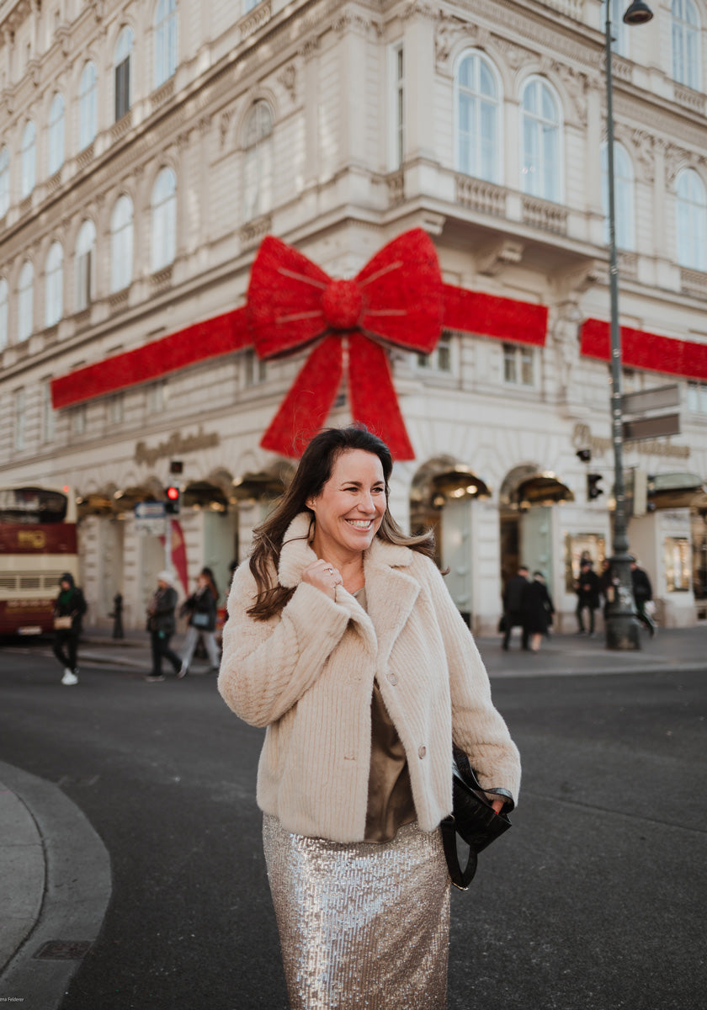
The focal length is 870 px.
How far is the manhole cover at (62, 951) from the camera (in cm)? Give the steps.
Edge pixels: (38, 949), (88, 951)
Physical span ≈ 21.2 cm
Span in pixels = √((88 - 38)² + (951 - 949)²) = 50 px
Distance = focal length · physical span / span in pixels = 870 · 21.2 / 50 = 368.9 cm
